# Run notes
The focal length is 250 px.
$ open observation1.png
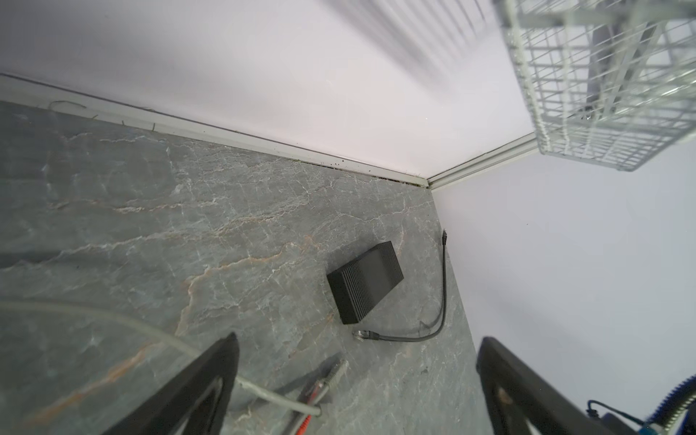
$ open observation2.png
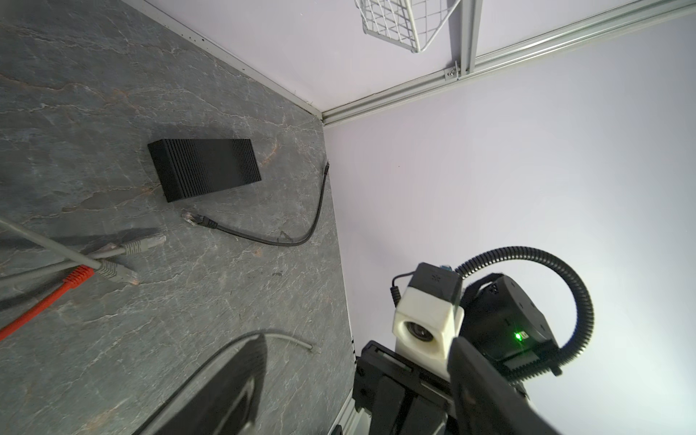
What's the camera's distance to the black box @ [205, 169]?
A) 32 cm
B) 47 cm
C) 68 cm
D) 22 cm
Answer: A
